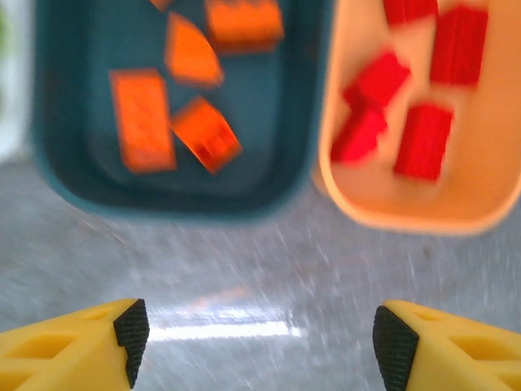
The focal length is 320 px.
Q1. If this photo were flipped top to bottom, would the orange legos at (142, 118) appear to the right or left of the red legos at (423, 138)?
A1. left

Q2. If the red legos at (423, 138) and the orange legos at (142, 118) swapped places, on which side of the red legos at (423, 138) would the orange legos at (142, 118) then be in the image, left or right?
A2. right

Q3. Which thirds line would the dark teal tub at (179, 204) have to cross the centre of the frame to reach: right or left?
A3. right

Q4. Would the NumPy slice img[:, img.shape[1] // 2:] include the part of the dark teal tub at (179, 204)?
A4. no

